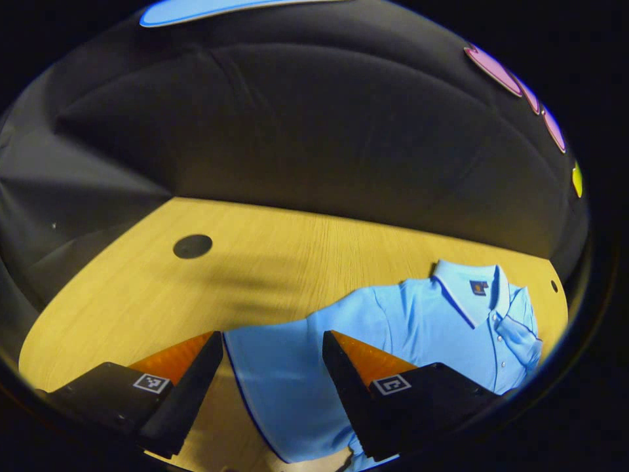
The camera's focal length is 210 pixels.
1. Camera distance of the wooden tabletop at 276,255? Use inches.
The wooden tabletop at 276,255 sits about 9.6 in away.
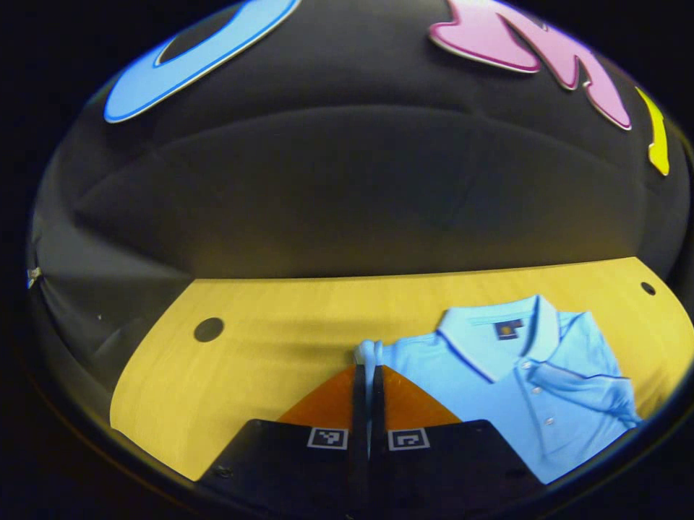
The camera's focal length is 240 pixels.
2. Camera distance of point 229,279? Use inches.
Point 229,279 sits about 15.1 in away.
